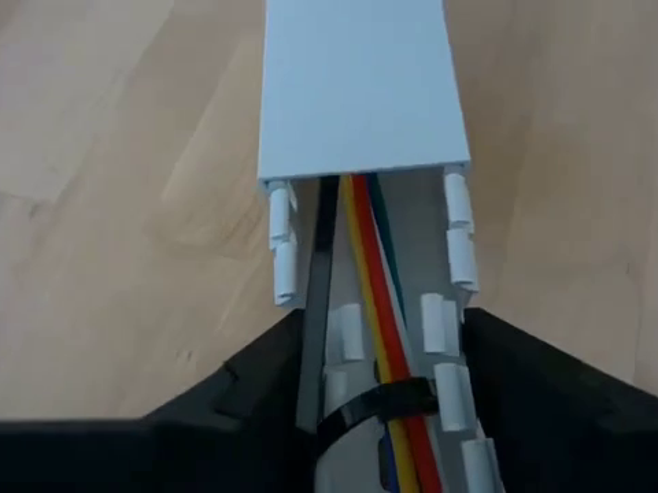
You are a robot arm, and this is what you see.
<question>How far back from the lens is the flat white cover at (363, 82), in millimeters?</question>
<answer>101mm</answer>
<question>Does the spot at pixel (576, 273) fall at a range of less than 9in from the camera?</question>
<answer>yes</answer>
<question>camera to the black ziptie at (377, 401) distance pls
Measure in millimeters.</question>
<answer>86mm</answer>
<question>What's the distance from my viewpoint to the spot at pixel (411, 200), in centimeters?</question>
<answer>10.2cm</answer>
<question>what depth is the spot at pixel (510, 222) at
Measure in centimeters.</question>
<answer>14.6cm</answer>
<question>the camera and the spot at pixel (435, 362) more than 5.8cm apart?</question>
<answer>yes</answer>
